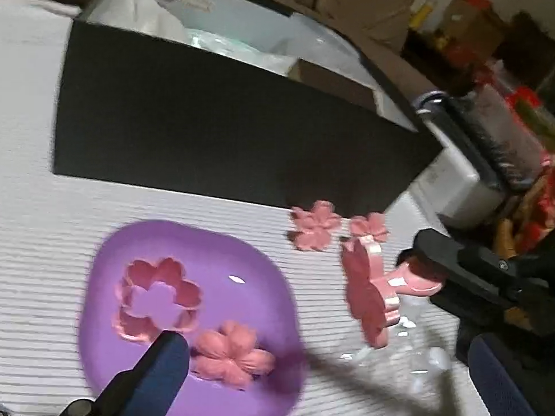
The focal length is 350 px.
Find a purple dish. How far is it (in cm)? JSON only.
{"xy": [239, 282], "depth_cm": 22.8}
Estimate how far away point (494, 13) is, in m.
1.730
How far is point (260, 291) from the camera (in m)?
0.229
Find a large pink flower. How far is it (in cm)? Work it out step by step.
Position in the image: (312, 226)
Edge pixels: (314, 202), (318, 250)
Size in pixels = √((318 − 314)² + (250 − 202)²) = 48 px
Physical size ≈ 4.2 cm
Distance = focal length × physical size ÷ size in pixels = 350 × 4.2 ÷ 48 = 30.6 cm
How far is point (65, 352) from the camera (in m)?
0.138
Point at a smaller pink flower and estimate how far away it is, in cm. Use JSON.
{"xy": [227, 357], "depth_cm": 17.4}
